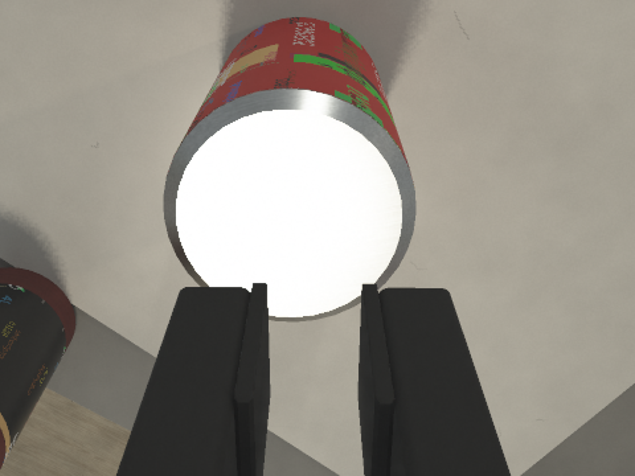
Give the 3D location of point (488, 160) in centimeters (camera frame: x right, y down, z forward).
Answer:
(7.2, -3.3, 30.9)

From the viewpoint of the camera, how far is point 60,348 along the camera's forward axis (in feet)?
1.058

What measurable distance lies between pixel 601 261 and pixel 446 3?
136 millimetres

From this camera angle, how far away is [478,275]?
33.3 centimetres

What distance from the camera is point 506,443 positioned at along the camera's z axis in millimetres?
374

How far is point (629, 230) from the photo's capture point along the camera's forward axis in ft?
1.060

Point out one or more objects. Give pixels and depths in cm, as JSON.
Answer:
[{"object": "can", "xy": [293, 173], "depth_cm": 18.2}]

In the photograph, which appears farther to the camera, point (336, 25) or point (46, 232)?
point (46, 232)

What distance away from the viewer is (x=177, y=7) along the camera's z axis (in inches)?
11.13

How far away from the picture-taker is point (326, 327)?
1.130 feet

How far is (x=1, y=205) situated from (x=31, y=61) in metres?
0.067

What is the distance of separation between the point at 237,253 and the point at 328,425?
7.91 inches

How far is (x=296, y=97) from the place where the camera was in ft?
0.579

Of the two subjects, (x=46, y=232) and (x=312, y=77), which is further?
(x=46, y=232)

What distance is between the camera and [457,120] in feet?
0.991

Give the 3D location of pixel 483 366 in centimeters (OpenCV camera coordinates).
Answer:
(8.0, 6.2, 35.4)

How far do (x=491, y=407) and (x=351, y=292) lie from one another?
0.647ft
